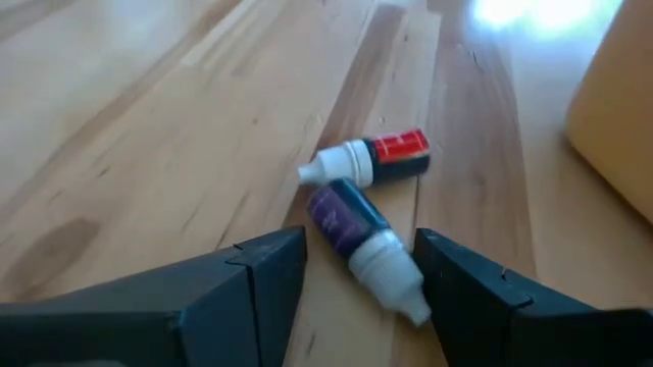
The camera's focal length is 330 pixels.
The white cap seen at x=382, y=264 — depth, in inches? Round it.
4 inches

